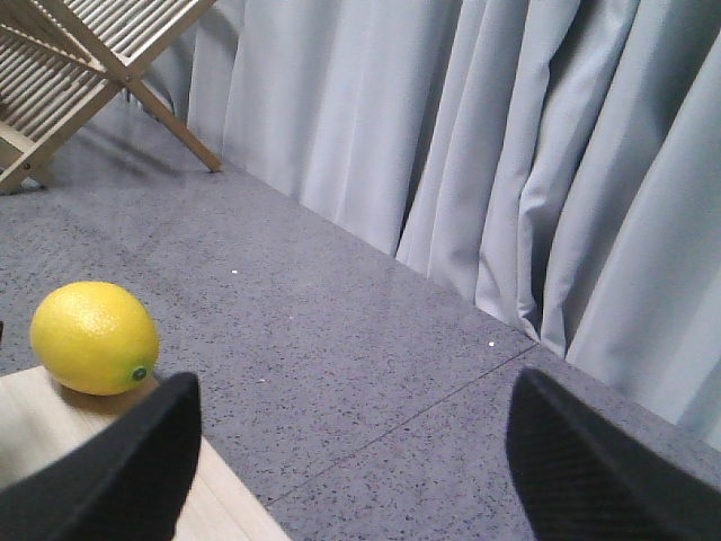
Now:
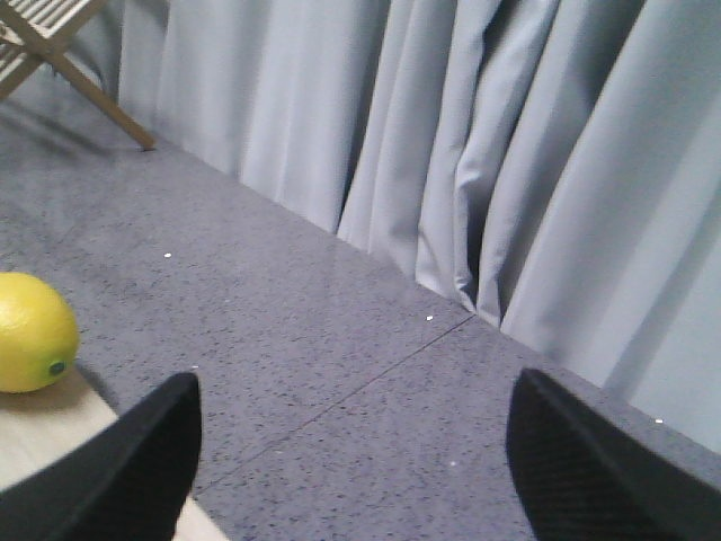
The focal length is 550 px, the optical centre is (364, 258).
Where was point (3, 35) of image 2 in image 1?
[88, 63]
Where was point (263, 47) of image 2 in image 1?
[328, 76]
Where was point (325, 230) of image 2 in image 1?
[383, 253]
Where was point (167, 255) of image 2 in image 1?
[234, 271]
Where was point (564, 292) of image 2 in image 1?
[634, 322]
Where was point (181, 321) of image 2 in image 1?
[249, 336]
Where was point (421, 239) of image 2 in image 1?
[482, 265]
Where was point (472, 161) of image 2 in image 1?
[537, 188]
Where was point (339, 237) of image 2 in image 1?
[398, 260]
